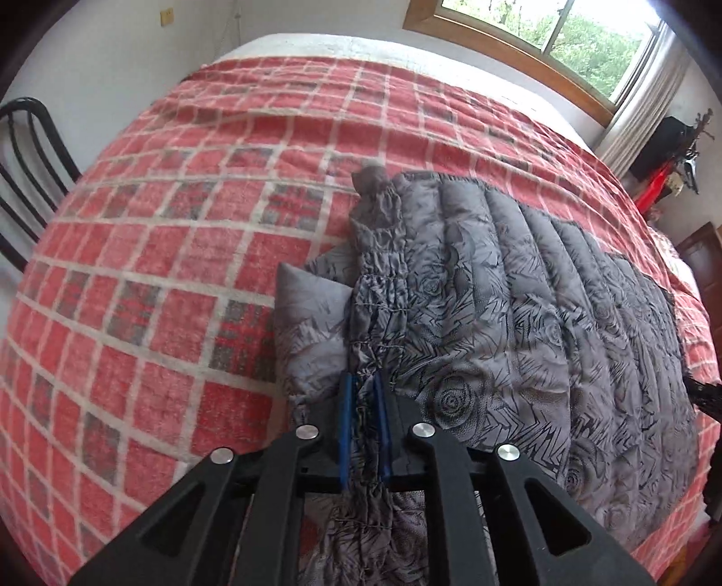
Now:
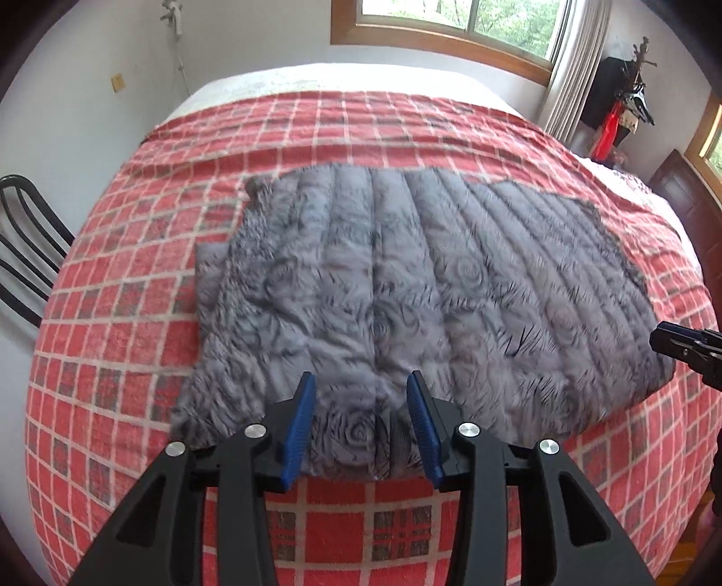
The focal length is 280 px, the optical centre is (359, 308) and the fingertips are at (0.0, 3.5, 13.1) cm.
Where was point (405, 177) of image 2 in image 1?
[555, 229]
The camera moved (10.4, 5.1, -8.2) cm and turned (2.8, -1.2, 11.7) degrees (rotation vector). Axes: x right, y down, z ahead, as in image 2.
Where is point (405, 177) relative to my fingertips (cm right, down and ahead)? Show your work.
In image 1: (555, 229)
Lens distortion: too large to triangulate
Depth ≈ 24.9 cm
Right of the camera ≈ 4.5 cm
Down from the camera ≈ -12.8 cm
From the fingertips = (right, down, depth) - fingertips = (4.5, -12.8, 24.9) - (0.0, 3.5, 13.1) = (4.5, -16.3, 11.8) cm
Would the fingertips close on that exact spot? no
